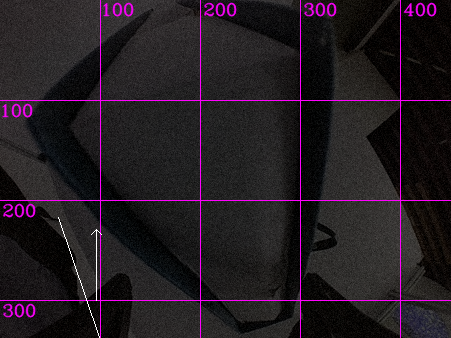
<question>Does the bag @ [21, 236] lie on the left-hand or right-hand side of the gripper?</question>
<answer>left</answer>
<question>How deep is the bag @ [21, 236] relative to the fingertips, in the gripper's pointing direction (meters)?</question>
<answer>0.108</answer>
